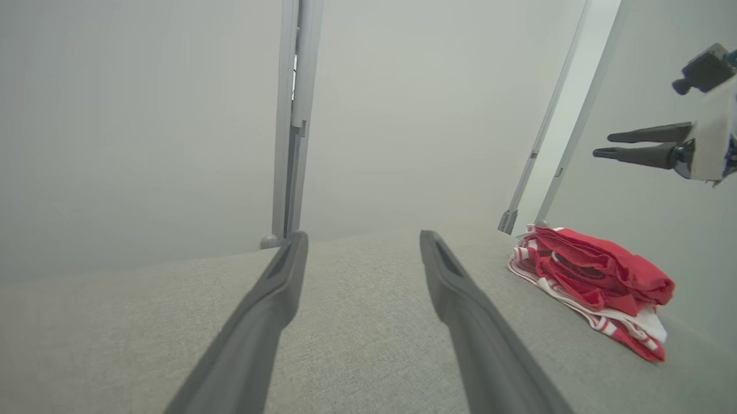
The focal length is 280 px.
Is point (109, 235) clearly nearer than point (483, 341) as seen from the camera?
No

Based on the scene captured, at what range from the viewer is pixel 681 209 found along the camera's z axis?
2.572ft

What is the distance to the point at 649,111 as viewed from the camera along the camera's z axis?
2.725 ft

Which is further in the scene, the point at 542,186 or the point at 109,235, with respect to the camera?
the point at 542,186

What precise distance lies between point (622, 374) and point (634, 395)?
2.2 centimetres

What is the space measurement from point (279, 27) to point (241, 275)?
1.456ft

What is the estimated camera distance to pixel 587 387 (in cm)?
22.8

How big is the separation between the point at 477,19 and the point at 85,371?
93.4cm

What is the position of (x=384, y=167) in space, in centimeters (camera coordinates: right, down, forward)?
(4.8, -8.9, 75.5)

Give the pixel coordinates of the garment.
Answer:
[593, 276]

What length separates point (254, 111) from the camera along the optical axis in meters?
0.531

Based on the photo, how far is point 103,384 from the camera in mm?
168

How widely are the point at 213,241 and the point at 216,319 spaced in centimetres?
38.9

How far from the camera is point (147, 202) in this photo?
0.482 metres

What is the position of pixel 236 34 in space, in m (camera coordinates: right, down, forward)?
(-0.218, -0.280, 0.469)

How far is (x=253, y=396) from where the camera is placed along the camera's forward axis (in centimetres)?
6.0

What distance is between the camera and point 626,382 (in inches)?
9.54
